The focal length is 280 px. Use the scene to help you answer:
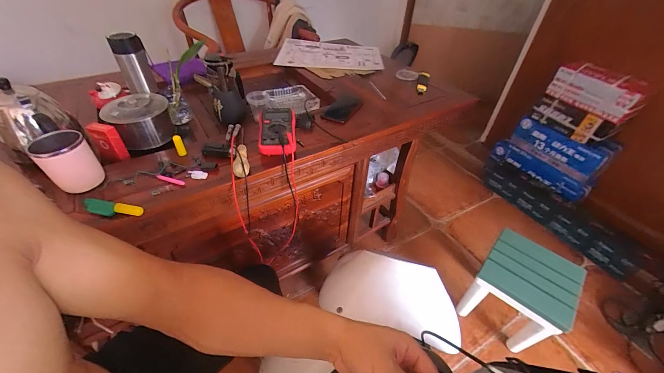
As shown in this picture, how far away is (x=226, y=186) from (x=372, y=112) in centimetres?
48.5

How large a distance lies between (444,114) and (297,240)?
63.3 cm

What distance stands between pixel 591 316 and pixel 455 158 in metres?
0.988

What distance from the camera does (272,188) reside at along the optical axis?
692mm

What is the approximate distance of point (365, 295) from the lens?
631 millimetres

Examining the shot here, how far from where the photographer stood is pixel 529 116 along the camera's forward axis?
1.369 metres

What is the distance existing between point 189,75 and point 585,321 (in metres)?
1.742

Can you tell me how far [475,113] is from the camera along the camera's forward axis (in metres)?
1.904

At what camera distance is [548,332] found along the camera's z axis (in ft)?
2.760

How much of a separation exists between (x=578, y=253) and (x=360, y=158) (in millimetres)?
1279

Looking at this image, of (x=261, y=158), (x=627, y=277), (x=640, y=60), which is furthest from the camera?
(x=640, y=60)

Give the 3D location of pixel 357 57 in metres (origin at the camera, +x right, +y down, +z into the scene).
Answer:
(0.107, -0.543, 1.181)

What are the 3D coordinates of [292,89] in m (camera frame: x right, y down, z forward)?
(-0.135, -0.335, 0.966)

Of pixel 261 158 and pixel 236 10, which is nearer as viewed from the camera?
pixel 261 158

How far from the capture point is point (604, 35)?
4.264 feet

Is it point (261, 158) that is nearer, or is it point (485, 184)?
point (261, 158)

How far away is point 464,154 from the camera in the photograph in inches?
71.01

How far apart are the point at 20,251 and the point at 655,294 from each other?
1.778m

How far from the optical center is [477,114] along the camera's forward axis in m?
1.898

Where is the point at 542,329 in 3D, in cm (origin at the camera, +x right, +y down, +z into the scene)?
(64.0, 43.5, 85.4)

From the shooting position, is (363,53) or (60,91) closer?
(60,91)

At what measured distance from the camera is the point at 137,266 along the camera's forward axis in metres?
0.278

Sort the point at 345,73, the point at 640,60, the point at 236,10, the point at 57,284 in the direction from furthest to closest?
the point at 236,10 → the point at 640,60 → the point at 345,73 → the point at 57,284
